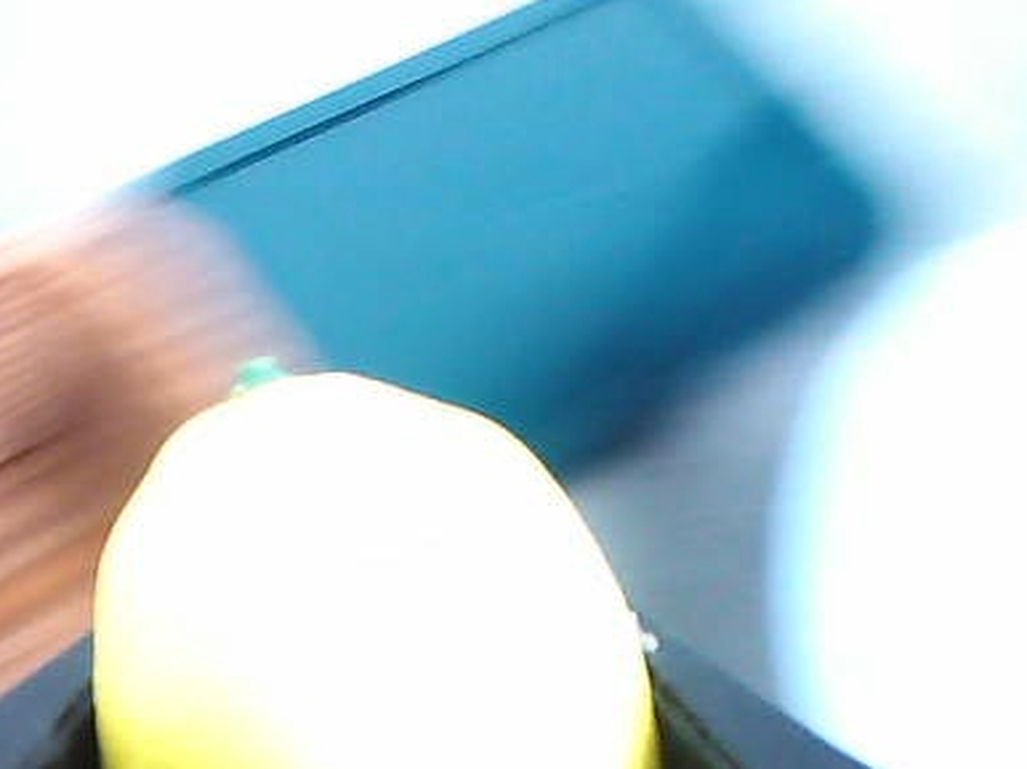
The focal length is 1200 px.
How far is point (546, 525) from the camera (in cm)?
11.4
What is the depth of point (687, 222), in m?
0.424
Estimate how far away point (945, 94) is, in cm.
46.9
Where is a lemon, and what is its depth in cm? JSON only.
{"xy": [376, 733], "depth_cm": 9.6}
